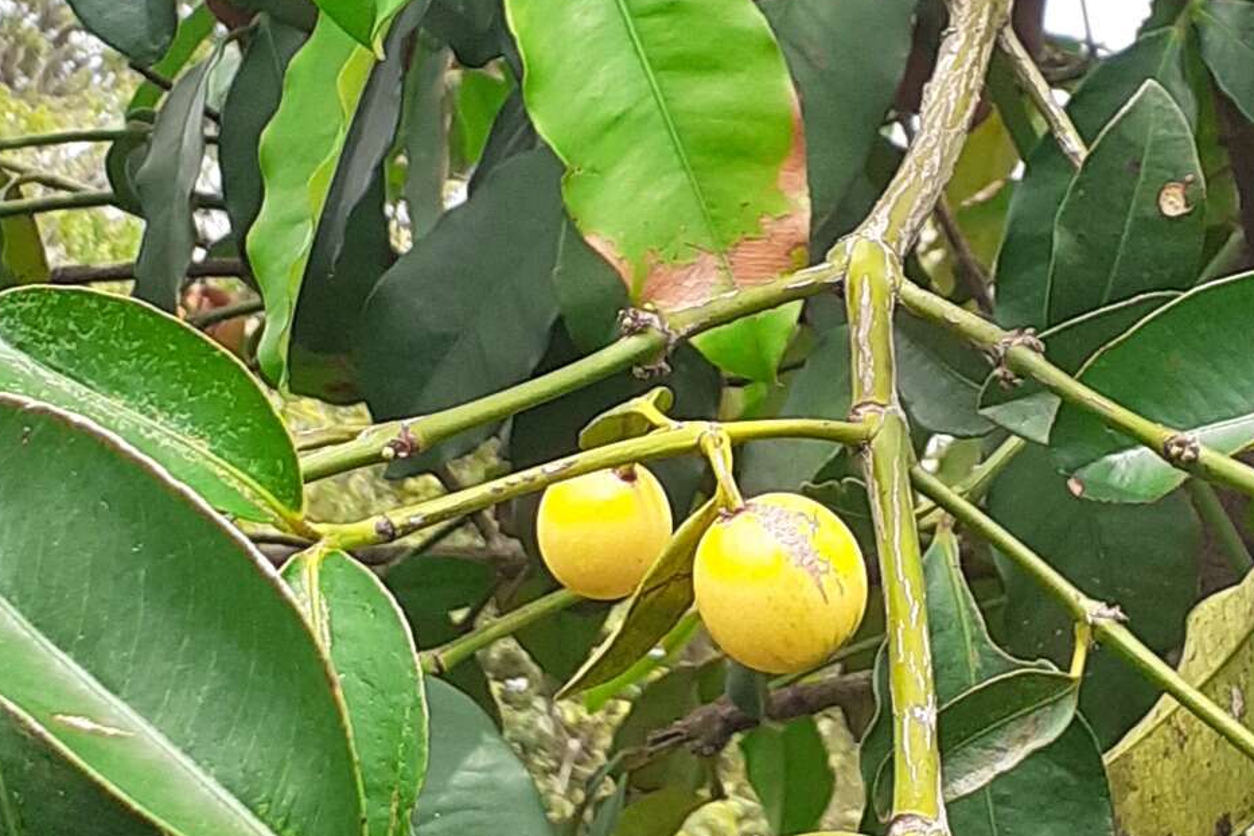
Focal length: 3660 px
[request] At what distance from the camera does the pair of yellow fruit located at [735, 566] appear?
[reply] Estimated at 60 centimeters.
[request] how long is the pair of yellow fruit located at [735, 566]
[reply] Maybe 6 centimeters.
